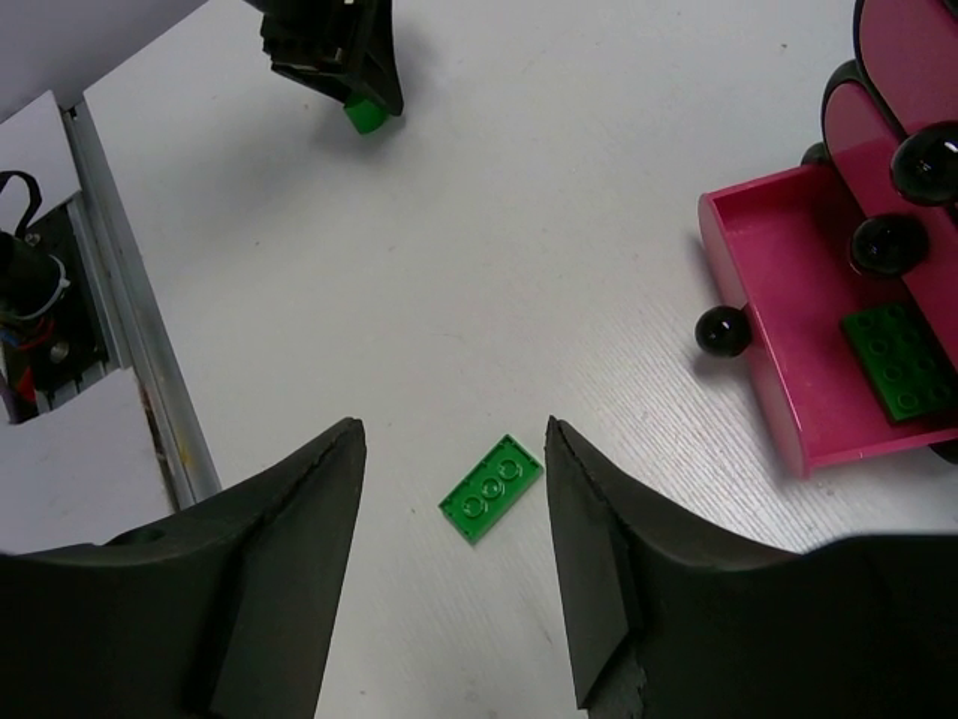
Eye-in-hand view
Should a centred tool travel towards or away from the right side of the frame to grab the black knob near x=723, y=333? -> Towards.
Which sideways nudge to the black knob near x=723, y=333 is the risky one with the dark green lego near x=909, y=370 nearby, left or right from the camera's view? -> Right.
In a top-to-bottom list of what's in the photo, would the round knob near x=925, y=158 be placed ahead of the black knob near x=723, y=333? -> Yes.
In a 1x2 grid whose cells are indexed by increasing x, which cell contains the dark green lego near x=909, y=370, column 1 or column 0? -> Column 1.
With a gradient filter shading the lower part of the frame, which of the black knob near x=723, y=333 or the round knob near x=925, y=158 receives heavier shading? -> The black knob.
